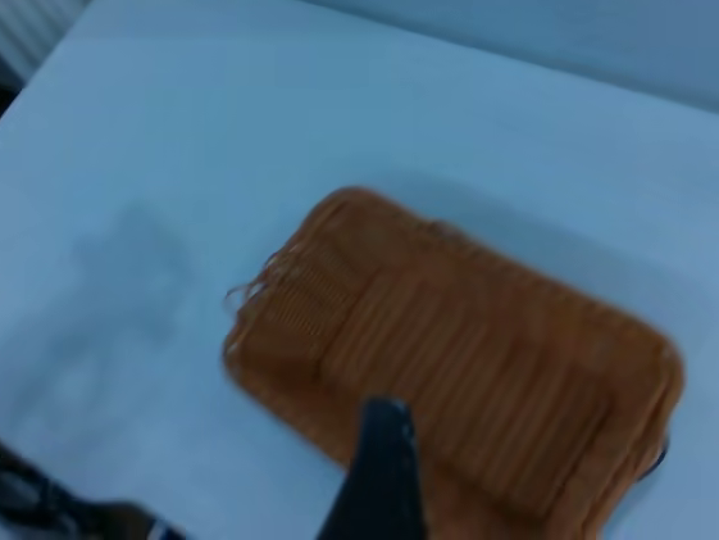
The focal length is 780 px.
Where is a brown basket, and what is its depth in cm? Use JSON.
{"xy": [476, 335], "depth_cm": 65.5}
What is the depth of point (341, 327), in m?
0.694
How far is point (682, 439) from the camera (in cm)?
60.5
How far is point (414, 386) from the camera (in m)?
0.652
